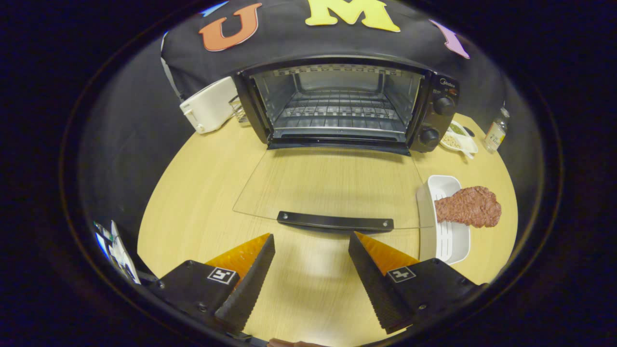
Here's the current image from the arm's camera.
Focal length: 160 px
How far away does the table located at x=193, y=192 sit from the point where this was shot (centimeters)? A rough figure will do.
Around 28 cm
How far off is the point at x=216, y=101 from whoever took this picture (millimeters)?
Around 382 mm
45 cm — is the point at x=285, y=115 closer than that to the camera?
Yes
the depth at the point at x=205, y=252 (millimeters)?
Around 194 mm
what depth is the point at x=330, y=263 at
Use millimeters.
Around 179 mm
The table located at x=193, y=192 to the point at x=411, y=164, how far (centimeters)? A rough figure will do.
Around 49 cm
